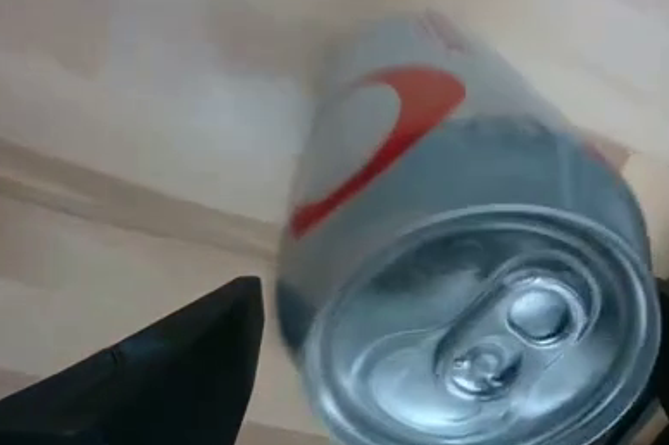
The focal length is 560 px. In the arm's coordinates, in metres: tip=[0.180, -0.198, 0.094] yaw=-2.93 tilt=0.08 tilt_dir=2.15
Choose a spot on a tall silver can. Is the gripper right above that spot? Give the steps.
Tall silver can: at (471, 325)
Going straight down, the gripper lands at: (462, 305)
Error right in the picture ≈ -0.002 m
Error up in the picture ≈ 0.012 m (measured in the arm's xy plane; from this camera angle, the point appears below the landing spot)
Picture right, in the arm's axes = (cos(yaw), sin(yaw)) = (cos(-2.93), sin(-2.93)) = (-0.978, -0.210)
Picture up, in the arm's axes = (-sin(yaw), cos(yaw)) = (0.210, -0.978)
Move = error right × picture right + error up × picture up = -0.002 × (-0.978, -0.210) + 0.012 × (0.210, -0.978) = (0.004, -0.011) m
New position = tip + move = (0.180, -0.198) + (0.004, -0.011) = (0.184, -0.209) m
Distance to move = √(0.004² + (-0.011)²) = 0.012 m
Lined up (within 0.02 m)? 0.012 < 0.02, so yes
